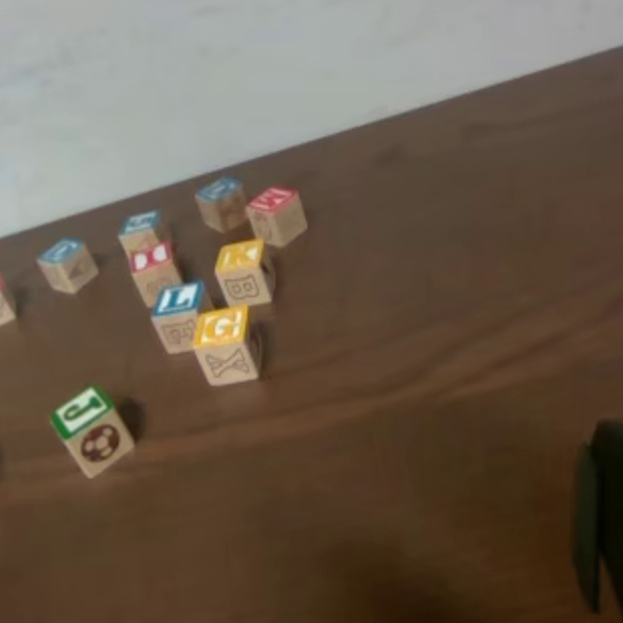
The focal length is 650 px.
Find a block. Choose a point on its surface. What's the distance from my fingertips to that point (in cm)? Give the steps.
Where the fingertips would meet: at (235, 498), depth ≈ 9.5 cm
Block: at (89, 425), depth ≈ 32.8 cm
Ahead = object depth − fingertip depth = 32.8 − 9.5 = 23.3 cm
Right of the fingertips ≈ -7.4 cm
Down from the fingertips ≈ 4.9 cm
Distance = √(ahead² + right² + down²) = √(23.3² + (-7.4)² + 4.9²) = 24.9 cm
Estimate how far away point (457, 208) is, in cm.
43.9
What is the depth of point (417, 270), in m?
0.395
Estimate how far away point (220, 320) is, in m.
0.362
